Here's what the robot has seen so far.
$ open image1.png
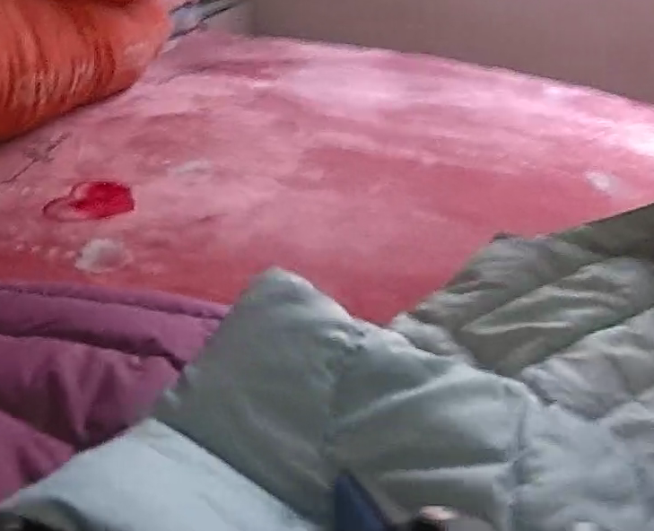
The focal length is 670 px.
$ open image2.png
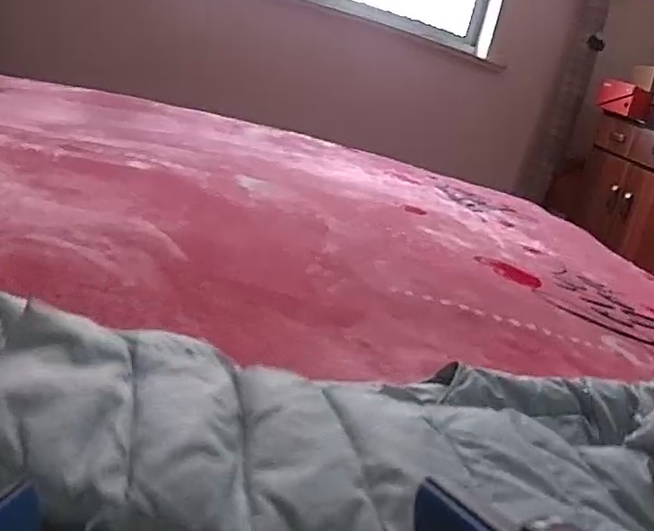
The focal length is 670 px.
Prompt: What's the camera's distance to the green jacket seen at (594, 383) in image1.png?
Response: Depth: 286mm.

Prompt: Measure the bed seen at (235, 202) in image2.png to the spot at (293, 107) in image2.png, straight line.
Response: I get 1688mm.

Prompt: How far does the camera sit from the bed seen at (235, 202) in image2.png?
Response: Roughly 667mm from the viewpoint.

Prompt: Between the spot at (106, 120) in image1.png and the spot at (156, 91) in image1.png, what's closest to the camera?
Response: The closer one is the spot at (106, 120) in image1.png.

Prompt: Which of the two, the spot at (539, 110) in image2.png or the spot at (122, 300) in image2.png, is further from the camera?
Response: The spot at (539, 110) in image2.png lies farther out.

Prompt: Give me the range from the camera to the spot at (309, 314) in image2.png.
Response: Estimated at 456mm.

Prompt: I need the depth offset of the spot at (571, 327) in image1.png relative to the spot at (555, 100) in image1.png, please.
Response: Estimated -823mm.

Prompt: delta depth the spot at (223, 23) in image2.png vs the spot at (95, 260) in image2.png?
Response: It's 1737mm deeper.

